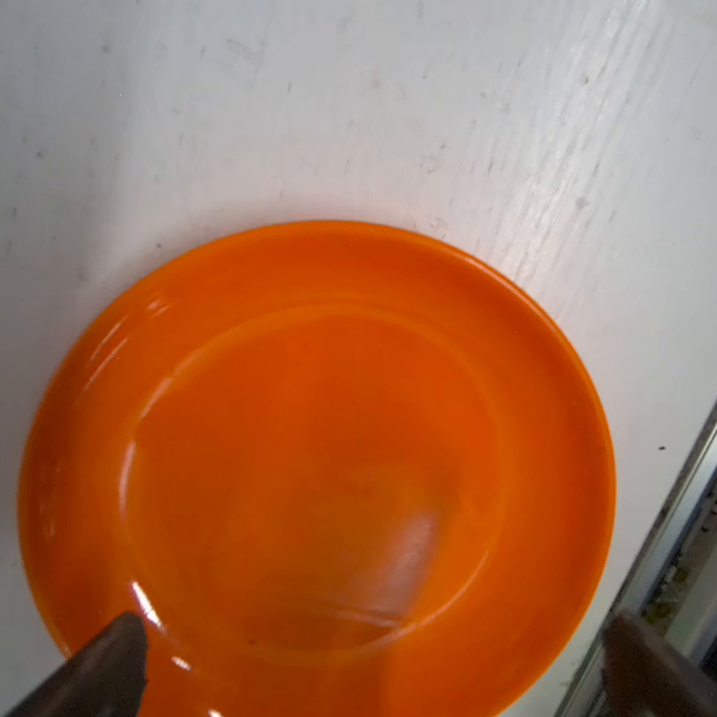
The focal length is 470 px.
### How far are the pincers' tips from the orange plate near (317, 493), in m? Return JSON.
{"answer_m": 0.045}

